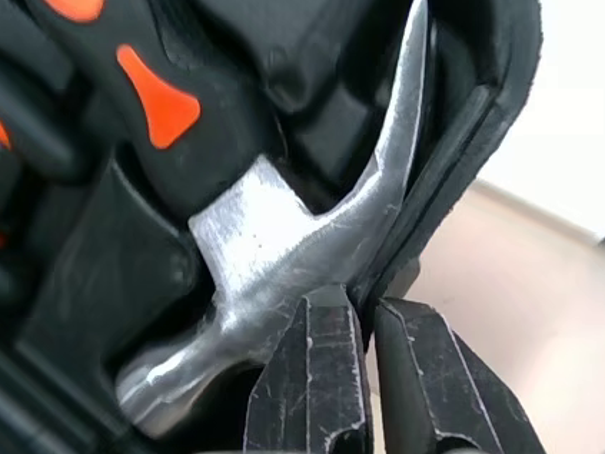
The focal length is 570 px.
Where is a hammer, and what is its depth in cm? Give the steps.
Pixel: (269, 252)
Edge pixels: (243, 173), (350, 283)
Span in the image = sqrt((350 - 243)^2 + (283 - 173)^2) = 153 px
Physical span: about 3.1 cm
Distance from the camera = focal length * physical span / span in the image = 570 * 3.1 / 153 = 11.5 cm
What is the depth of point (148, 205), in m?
0.14
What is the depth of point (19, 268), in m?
0.16
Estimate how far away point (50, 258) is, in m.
0.16
